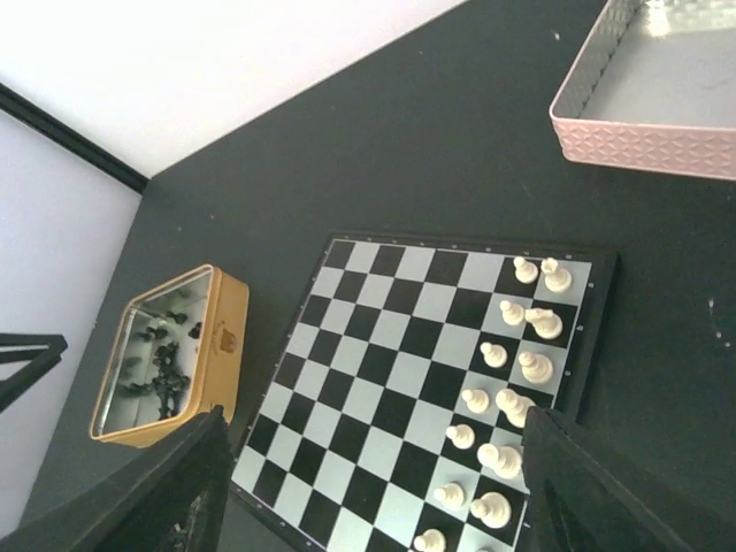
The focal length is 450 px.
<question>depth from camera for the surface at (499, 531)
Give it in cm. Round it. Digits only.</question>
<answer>27</answer>
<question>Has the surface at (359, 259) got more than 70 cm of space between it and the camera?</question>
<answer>No.</answer>
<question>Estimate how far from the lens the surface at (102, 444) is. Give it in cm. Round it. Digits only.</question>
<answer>60</answer>
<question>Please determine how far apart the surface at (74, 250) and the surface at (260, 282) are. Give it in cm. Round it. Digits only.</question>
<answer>52</answer>
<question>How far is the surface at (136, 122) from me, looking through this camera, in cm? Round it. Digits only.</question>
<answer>85</answer>
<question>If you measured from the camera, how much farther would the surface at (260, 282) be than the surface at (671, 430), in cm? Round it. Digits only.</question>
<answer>29</answer>
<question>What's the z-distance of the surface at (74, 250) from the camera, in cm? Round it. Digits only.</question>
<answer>85</answer>
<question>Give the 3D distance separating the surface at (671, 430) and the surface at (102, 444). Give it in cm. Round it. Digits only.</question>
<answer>64</answer>
